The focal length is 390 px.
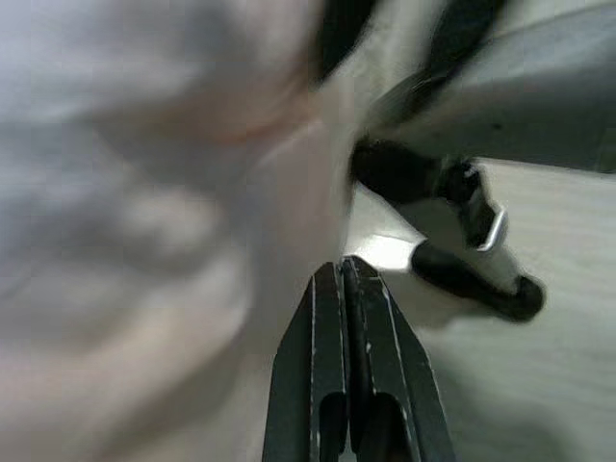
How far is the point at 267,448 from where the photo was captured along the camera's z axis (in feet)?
0.20

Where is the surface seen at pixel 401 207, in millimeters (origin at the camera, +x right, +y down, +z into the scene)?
(91, -24, 405)

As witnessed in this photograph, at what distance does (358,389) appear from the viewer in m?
0.07

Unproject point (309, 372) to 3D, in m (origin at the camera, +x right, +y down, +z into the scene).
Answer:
(-0.001, 0.025, 0.069)

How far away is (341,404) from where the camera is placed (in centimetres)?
6.9

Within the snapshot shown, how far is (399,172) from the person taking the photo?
359 mm

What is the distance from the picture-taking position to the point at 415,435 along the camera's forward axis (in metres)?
0.06

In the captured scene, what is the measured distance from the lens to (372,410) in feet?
0.22

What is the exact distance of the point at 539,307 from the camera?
23.70 inches

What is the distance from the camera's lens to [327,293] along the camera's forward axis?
0.09 metres

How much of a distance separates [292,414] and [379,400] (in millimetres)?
15

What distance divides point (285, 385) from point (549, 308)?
0.65 m

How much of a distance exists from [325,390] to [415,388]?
0.051 feet

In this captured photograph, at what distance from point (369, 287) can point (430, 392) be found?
0.02 m

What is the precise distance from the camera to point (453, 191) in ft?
1.20

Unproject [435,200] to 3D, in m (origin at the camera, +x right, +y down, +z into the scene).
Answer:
(0.116, -0.029, 0.372)

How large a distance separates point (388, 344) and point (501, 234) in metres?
0.43
